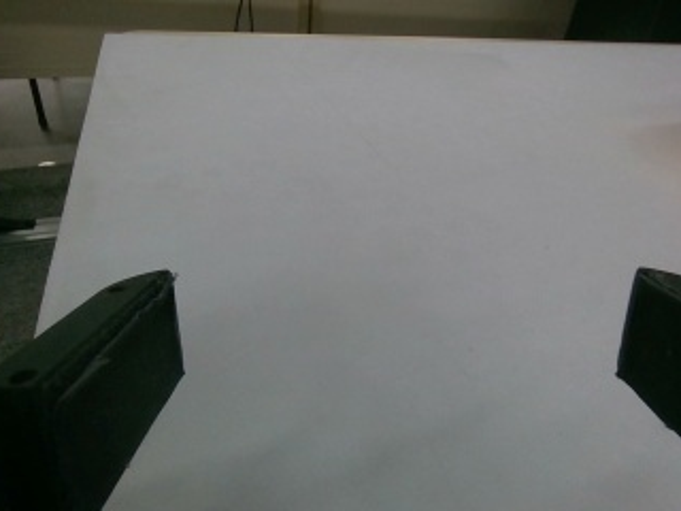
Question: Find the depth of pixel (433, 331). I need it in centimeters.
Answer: Maybe 17 cm.

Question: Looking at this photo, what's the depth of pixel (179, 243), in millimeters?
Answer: About 190 mm.

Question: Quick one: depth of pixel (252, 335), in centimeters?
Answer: 16 cm.

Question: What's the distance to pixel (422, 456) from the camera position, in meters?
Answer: Roughly 0.13 m from the viewpoint.

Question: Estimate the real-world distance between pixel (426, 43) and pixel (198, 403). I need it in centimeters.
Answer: Best guess: 38 cm.

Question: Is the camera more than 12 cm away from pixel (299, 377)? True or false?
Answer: True

